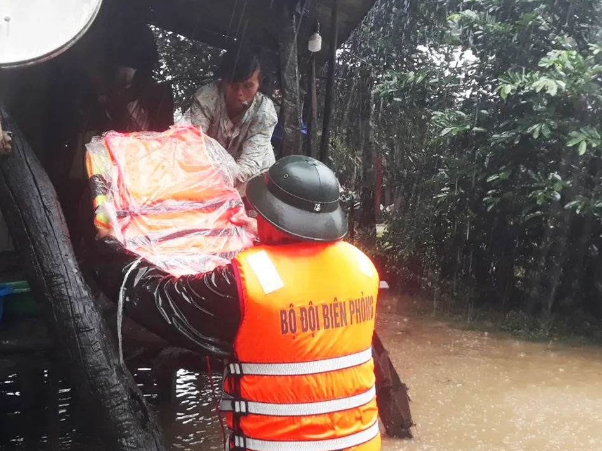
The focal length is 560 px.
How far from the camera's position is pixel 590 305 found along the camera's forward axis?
9.02 meters

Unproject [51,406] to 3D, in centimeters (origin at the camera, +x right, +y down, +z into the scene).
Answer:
(-150, 109, 333)

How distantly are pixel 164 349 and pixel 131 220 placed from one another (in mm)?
1073

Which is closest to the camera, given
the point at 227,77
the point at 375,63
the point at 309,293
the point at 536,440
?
the point at 309,293

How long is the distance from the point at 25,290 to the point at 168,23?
4.36 m

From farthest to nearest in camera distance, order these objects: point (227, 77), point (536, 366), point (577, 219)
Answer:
point (577, 219) → point (536, 366) → point (227, 77)

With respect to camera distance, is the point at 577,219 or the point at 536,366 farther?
the point at 577,219

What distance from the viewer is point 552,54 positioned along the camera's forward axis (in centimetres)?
713

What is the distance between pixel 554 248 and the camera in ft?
29.1

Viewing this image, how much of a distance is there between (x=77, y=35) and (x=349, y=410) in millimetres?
1714

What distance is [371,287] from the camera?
2.17 meters

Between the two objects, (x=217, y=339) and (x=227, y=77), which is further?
(x=227, y=77)

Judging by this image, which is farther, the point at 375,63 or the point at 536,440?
the point at 375,63

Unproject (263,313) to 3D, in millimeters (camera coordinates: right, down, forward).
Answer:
(-128, 299, 1877)

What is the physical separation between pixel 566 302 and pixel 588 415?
3.67 meters

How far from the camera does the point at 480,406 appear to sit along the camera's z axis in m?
5.77

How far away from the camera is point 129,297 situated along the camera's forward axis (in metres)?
2.12

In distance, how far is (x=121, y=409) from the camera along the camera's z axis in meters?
2.45

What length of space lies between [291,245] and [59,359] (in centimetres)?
156

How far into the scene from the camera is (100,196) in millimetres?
2524

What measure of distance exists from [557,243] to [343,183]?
524cm

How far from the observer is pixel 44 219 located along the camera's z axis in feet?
8.63

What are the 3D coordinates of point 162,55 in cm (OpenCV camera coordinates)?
(-270, -333, 1089)
